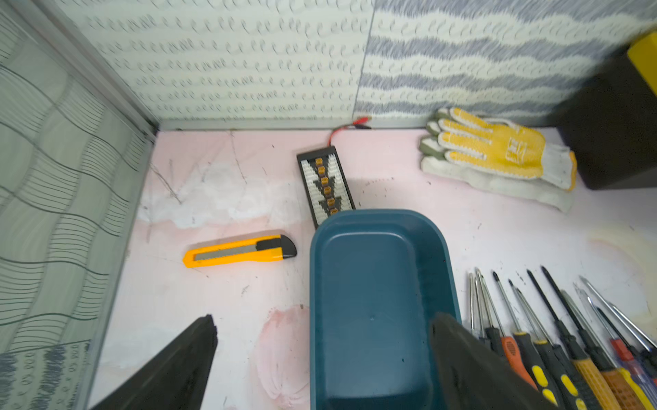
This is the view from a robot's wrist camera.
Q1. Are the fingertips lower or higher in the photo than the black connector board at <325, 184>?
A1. In the photo, the fingertips appear lower than the black connector board at <325, 184>.

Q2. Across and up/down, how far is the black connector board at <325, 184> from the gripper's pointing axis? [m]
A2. Shift 0.001 m right and 0.057 m down.

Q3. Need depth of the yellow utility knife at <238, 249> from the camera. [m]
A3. It's about 0.332 m away.

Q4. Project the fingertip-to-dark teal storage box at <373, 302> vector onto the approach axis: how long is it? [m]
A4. Close to 0.153 m.

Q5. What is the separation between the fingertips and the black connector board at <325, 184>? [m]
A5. 0.281 m.

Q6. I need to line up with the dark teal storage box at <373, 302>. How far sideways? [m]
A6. 0.064 m right, approximately.

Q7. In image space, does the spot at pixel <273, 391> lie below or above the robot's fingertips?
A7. The spot at pixel <273, 391> appears below the robot's fingertips in the image.

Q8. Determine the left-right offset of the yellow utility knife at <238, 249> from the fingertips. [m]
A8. Looks like 0.124 m left.

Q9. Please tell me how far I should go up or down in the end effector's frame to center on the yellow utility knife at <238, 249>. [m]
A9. Move 0.122 m down.

